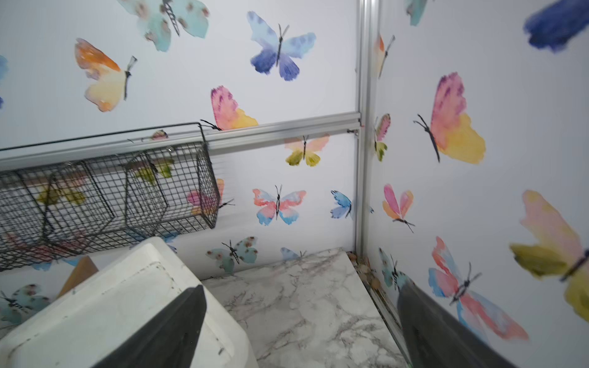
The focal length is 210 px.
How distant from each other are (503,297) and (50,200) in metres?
0.809

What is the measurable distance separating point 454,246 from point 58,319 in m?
0.563

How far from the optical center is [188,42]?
398 mm

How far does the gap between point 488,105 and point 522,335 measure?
10.14 inches

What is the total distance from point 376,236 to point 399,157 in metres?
0.229

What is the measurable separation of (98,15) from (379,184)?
0.635 m

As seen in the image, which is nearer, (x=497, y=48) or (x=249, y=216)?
(x=497, y=48)

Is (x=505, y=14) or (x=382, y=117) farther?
(x=382, y=117)

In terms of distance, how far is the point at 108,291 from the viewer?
0.986ft

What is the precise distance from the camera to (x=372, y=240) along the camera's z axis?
58.9 cm

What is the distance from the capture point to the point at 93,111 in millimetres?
410

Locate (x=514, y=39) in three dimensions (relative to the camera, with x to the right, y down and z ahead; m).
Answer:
(0.225, -0.138, 0.211)

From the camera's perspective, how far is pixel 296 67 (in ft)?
1.447

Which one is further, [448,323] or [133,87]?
[133,87]

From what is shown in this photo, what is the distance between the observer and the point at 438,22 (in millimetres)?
294

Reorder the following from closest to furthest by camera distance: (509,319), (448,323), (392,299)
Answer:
(448,323) → (509,319) → (392,299)

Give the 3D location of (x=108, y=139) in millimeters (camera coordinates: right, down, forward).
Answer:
(-380, -84, 425)

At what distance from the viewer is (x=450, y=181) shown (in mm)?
314

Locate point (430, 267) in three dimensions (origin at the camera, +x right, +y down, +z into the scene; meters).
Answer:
(0.251, 0.143, 0.385)

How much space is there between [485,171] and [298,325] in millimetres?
442

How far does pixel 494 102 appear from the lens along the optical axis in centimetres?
23.8

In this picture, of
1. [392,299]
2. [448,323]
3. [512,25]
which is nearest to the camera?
[448,323]

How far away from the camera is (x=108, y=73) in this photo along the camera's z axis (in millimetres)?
394
